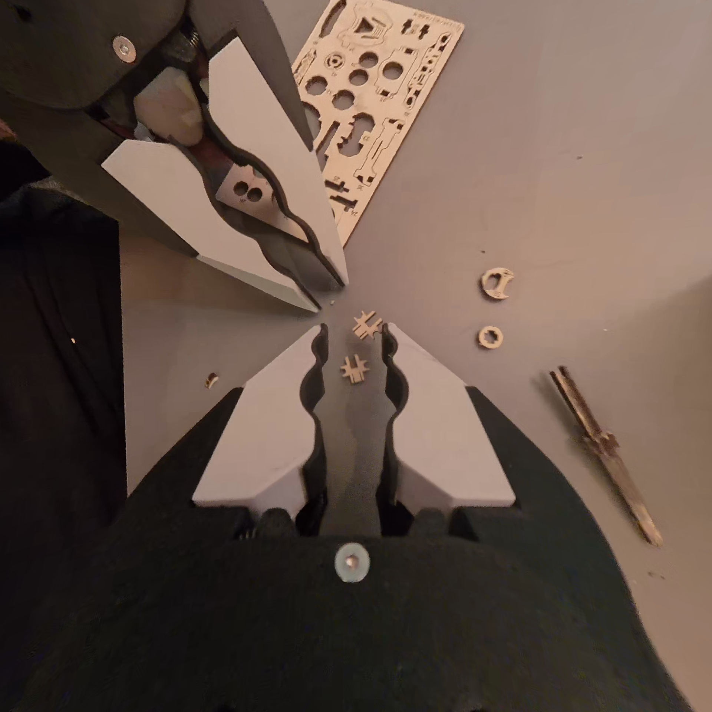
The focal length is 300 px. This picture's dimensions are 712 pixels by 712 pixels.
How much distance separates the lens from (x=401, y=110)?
7.22 inches

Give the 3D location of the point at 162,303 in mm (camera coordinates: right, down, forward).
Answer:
(-121, -33, 186)

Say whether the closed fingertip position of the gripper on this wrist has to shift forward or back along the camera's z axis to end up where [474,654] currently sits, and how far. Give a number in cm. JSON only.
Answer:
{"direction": "back", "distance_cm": 11.2}

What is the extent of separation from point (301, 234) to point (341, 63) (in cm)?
11.8

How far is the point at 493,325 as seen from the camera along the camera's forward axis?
0.541ft

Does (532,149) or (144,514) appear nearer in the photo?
(144,514)

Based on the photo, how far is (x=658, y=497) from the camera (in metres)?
0.15

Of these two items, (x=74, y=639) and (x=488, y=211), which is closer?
(x=74, y=639)

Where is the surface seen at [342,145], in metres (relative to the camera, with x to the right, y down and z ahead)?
(-0.008, -0.131, 0.187)

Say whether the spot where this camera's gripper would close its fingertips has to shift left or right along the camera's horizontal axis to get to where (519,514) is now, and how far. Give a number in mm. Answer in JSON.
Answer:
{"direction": "right", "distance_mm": 33}

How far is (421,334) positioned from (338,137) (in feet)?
0.44

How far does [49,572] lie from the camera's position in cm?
18.0

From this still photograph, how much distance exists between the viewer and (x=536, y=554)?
2.13 inches

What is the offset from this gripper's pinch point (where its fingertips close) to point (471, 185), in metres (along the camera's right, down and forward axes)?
(0.068, -0.085, 0.023)

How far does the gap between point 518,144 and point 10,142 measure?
0.31 metres

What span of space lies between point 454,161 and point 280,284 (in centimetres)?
13.0

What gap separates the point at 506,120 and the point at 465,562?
229 mm

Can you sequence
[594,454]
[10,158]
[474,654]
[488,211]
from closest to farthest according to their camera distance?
1. [474,654]
2. [594,454]
3. [488,211]
4. [10,158]

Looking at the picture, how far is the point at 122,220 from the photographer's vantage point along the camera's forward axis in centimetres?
11.5

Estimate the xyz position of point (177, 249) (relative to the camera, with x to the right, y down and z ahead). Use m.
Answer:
(-0.075, -0.045, 0.125)

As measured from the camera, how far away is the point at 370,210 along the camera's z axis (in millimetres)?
181

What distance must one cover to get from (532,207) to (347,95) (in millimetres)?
137

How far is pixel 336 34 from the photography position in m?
0.20

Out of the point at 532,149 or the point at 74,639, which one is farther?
the point at 532,149

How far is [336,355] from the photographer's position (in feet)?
0.56

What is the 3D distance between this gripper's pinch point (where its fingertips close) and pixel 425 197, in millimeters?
93

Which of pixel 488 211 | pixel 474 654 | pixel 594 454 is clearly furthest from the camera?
pixel 488 211
